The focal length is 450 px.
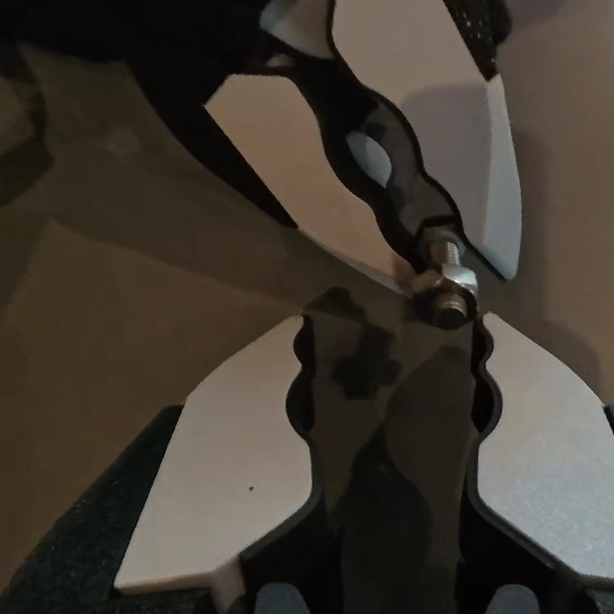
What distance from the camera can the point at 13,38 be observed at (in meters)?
0.264

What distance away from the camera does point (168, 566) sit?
0.208 feet

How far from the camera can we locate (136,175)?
210 millimetres

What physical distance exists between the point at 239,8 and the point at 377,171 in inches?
2.59

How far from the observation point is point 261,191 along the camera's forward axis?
0.477 ft

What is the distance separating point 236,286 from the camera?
0.179 metres

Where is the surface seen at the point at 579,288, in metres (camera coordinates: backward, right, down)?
(-0.144, 0.096, -0.006)

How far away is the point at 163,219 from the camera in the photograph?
19.8 cm

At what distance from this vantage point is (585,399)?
0.263 ft

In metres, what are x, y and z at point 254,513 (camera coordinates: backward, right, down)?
(-0.069, -0.008, 0.032)

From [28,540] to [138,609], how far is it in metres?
0.129

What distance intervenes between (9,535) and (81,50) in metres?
0.214

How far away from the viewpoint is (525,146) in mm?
170

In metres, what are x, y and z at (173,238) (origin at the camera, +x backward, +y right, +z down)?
(-0.194, -0.049, -0.024)

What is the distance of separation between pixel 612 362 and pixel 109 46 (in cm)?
25.5

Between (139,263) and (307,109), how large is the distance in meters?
0.097

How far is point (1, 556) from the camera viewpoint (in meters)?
0.161
